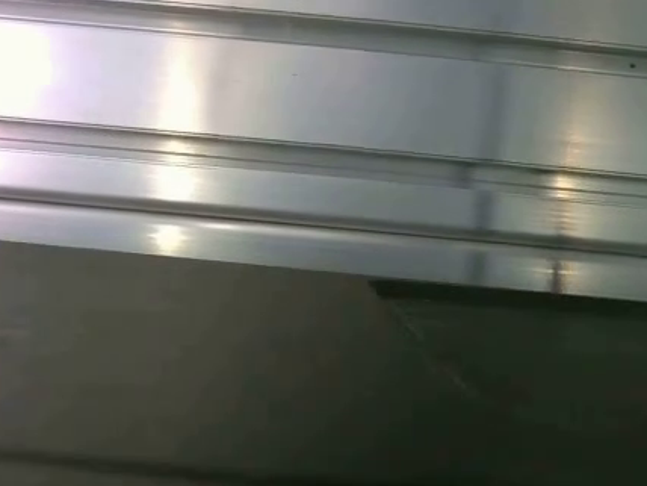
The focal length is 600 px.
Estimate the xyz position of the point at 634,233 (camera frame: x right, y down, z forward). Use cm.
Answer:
(10.9, -0.3, 20.5)

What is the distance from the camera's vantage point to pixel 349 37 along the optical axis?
192 millimetres

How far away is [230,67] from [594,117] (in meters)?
0.123

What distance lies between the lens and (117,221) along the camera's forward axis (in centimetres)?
21.0

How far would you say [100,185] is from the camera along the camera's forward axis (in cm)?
20.7

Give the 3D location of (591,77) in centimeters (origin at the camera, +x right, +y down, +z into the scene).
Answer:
(9.0, -5.5, 19.9)

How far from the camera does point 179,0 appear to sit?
7.55 inches

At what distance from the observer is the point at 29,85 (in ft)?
0.655

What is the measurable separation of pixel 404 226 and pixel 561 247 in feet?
0.184

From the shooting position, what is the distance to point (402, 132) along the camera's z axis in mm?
201

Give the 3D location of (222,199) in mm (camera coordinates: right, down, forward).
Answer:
(-34, -15, 207)

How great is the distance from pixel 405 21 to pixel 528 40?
1.59 inches

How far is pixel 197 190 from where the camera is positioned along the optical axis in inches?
8.17

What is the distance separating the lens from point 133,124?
0.659 feet

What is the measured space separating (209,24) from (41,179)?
0.256 ft

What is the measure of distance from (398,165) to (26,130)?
126 millimetres

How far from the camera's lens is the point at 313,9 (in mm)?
191
